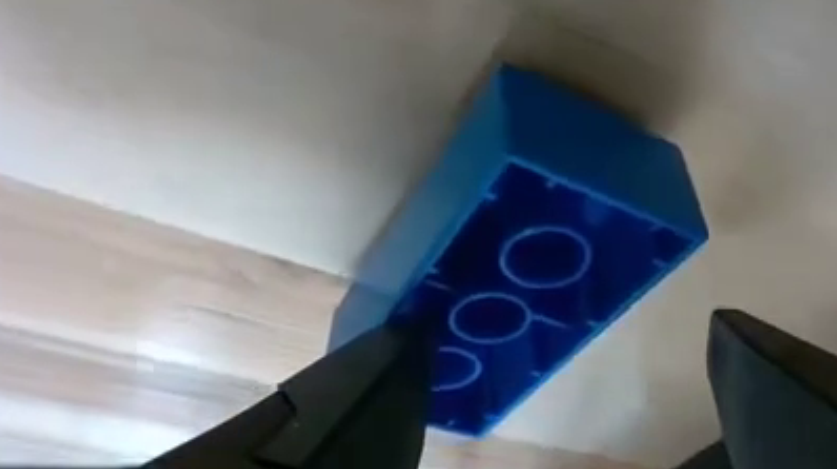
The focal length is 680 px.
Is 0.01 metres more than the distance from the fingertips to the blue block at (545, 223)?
no
